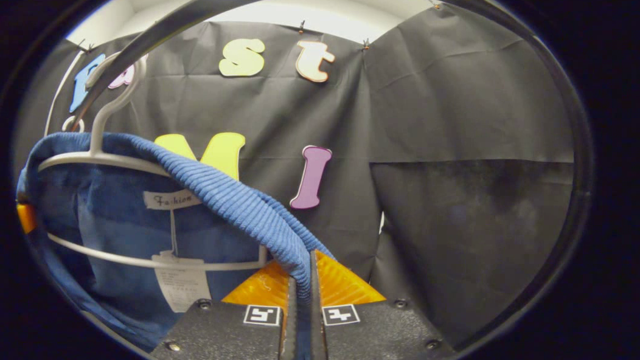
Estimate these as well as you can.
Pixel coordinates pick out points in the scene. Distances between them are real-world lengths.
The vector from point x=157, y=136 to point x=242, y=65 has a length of 0.460 m.
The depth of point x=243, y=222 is 0.094 m.
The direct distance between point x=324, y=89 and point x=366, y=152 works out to 0.370 m.
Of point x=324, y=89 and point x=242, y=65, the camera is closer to point x=242, y=65.
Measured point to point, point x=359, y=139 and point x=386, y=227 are 0.468 m apart.
